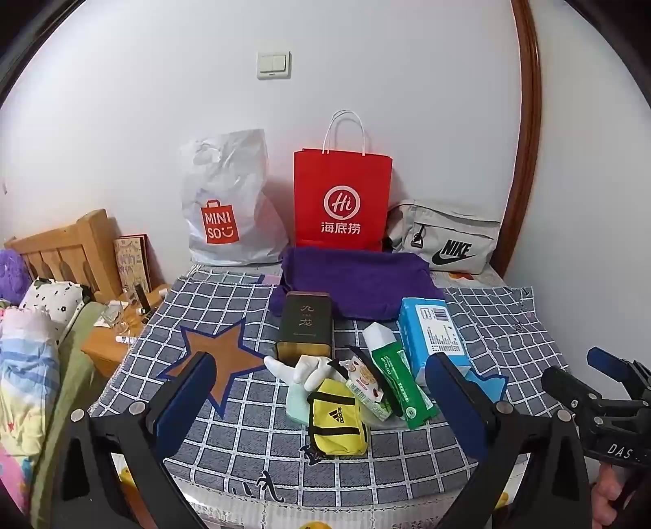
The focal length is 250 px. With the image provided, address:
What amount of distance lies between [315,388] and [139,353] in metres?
0.315

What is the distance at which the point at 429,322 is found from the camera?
0.388m

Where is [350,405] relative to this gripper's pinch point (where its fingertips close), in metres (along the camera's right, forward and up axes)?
(0.040, 0.173, -0.129)

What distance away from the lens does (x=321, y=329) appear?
1.189 ft

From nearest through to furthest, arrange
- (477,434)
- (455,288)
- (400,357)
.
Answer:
(477,434)
(400,357)
(455,288)

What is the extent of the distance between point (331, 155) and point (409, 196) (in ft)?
0.959

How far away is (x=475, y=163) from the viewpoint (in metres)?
0.605

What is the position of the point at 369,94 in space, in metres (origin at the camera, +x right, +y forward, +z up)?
(0.128, 0.516, 0.499)

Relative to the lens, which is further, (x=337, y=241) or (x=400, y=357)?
(x=337, y=241)

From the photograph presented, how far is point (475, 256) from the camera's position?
23.98 inches

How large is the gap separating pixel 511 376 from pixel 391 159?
0.524 m

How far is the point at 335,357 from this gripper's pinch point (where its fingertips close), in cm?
28.1

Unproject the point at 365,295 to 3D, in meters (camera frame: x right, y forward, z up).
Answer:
(0.095, 0.527, -0.027)

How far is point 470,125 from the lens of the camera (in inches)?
21.23

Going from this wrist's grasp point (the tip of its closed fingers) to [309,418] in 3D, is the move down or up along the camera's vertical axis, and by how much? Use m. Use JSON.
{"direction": "down", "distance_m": 0.132}

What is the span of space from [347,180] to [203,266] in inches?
16.17

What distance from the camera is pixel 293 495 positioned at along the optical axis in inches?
8.13

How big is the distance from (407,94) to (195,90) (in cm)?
59.0

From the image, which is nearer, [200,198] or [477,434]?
[477,434]

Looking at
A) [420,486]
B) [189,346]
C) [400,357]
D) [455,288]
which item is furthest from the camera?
[455,288]

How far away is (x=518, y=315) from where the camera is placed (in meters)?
0.488

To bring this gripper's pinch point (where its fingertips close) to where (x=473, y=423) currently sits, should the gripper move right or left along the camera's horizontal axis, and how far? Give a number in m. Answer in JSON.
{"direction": "right", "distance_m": 0.051}

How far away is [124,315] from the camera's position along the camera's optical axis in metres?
0.642

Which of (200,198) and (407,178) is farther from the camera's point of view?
(407,178)

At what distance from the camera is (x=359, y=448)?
0.248 metres

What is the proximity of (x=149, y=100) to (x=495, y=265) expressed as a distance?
1317 millimetres

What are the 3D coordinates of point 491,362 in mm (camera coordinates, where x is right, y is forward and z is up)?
(310, 363, -145)
